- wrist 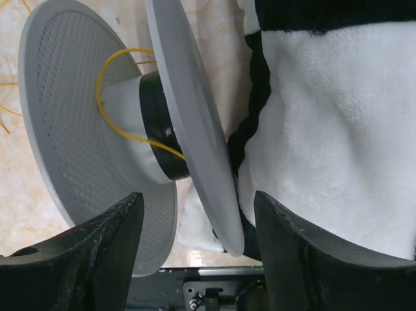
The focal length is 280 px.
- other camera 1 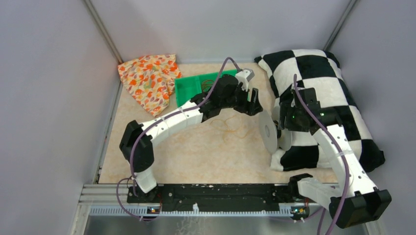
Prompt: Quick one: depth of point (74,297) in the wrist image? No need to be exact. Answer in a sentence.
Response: The distance between the lens and point (74,297) in the wrist image is 3 inches.

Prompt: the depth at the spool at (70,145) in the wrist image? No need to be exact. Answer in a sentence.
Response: As far as I can tell, the spool at (70,145) in the wrist image is 5 inches from the camera.

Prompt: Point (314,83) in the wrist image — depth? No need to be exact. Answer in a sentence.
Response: The depth of point (314,83) in the wrist image is 6 inches.

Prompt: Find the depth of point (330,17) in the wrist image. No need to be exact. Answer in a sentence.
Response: In camera coordinates, point (330,17) in the wrist image has a depth of 5 inches.

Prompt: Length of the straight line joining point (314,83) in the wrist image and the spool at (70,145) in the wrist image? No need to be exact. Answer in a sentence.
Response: Point (314,83) in the wrist image and the spool at (70,145) in the wrist image are 5 inches apart.

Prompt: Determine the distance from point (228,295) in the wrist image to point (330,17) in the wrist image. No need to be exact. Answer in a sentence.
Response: The actual distance between point (228,295) in the wrist image and point (330,17) in the wrist image is close to 14 inches.

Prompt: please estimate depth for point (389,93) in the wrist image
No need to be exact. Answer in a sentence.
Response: The camera's distance to point (389,93) in the wrist image comes out to 5 inches.

